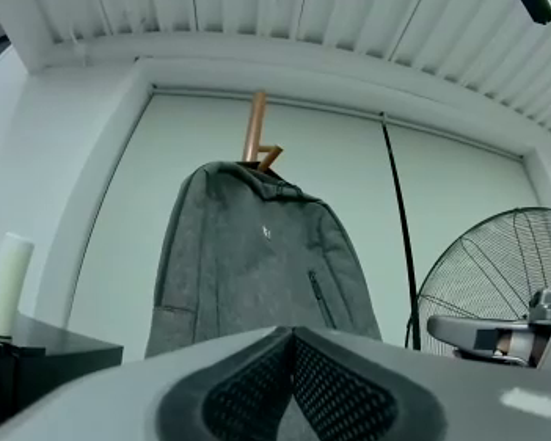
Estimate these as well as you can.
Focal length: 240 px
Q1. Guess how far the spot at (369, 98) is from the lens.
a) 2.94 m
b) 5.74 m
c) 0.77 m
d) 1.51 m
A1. d

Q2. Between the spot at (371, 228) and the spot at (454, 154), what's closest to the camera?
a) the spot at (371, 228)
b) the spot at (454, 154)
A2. a

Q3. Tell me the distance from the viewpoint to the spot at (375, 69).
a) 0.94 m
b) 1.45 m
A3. b

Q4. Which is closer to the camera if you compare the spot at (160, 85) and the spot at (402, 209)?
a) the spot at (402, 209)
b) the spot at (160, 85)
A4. a

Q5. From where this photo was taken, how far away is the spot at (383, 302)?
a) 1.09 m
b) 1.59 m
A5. a

